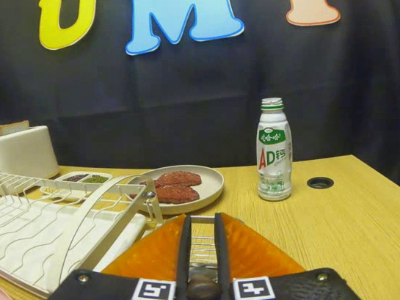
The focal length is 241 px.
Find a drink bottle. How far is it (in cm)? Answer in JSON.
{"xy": [274, 150], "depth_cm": 37.0}
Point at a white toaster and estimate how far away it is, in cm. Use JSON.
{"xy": [18, 151], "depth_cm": 46.5}
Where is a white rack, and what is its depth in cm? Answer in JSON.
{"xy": [21, 219], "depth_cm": 30.9}
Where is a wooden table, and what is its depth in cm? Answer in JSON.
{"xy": [389, 231], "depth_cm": 20.8}
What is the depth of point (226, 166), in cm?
64.7
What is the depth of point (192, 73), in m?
0.63
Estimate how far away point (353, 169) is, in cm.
45.7
